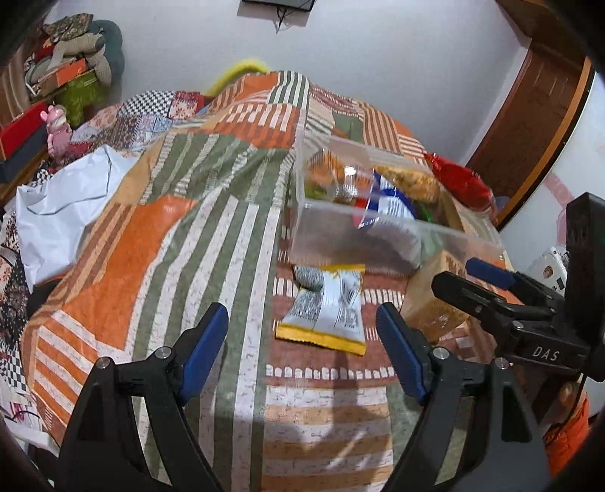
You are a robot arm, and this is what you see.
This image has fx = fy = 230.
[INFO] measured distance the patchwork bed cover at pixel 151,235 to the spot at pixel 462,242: 12.2in
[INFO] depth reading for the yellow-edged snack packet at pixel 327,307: 6.1in
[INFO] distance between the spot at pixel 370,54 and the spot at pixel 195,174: 60.1in
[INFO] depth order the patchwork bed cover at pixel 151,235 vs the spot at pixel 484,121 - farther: The spot at pixel 484,121
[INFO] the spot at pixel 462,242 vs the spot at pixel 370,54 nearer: The spot at pixel 462,242
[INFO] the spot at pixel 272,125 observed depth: 17.2in
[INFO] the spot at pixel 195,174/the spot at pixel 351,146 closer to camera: The spot at pixel 195,174
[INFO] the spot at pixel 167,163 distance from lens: 10.4in
